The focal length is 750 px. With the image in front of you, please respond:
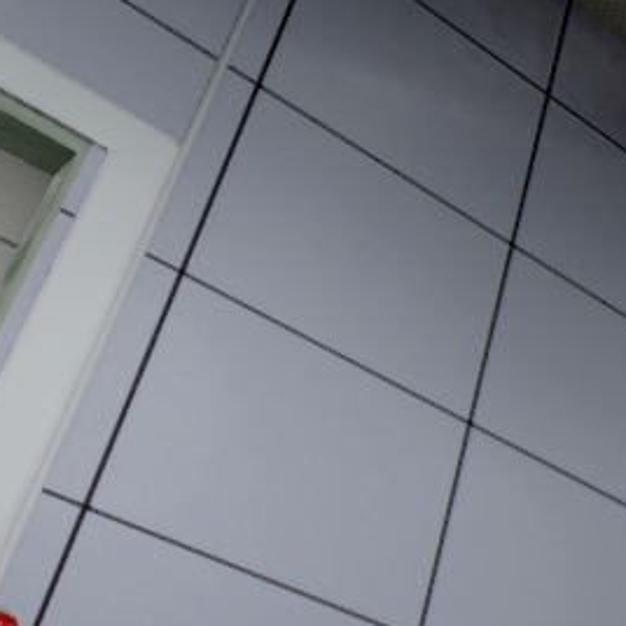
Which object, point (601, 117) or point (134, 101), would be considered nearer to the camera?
point (134, 101)

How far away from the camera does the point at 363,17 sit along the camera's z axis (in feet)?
6.14

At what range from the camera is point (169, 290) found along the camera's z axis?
152cm

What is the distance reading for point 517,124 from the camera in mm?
2127

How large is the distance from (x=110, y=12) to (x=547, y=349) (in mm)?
1386

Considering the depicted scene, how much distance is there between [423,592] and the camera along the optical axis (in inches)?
70.7

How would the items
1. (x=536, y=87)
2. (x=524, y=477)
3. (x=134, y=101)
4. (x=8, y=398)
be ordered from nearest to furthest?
1. (x=8, y=398)
2. (x=134, y=101)
3. (x=524, y=477)
4. (x=536, y=87)

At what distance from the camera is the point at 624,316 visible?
227 centimetres

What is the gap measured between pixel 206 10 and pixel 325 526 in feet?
3.82

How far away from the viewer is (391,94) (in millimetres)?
1894

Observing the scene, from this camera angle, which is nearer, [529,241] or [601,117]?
[529,241]

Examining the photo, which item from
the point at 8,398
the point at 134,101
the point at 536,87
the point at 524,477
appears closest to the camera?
the point at 8,398

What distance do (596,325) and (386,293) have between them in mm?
701

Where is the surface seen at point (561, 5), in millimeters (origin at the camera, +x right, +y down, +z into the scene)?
(730, -929, 2289)

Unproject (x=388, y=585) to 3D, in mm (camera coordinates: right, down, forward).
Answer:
(146, 573, 1746)

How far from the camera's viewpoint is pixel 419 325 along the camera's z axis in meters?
1.87

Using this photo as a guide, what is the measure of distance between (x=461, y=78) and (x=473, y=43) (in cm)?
12

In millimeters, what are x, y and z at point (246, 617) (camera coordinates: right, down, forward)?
(-144, 589, 1552)

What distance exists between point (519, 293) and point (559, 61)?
2.39 ft

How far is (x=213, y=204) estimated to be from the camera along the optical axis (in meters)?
1.59

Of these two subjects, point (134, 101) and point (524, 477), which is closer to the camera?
point (134, 101)

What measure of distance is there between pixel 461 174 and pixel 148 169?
874mm

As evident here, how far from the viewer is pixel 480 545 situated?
190 centimetres
